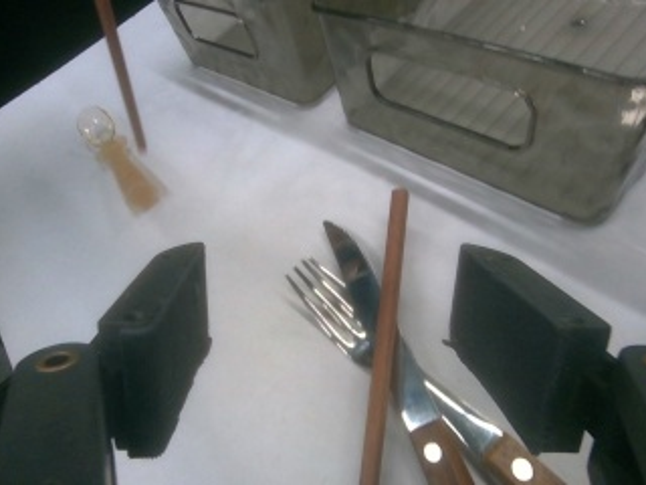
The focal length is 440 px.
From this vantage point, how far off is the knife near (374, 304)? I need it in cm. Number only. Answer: 19.1
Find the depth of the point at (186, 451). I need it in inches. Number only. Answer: 7.2
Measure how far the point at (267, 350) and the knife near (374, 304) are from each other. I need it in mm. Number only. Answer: 54
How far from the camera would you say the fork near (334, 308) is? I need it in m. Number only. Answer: 0.205
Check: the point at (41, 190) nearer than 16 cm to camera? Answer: Nope
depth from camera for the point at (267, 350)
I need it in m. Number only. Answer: 0.201
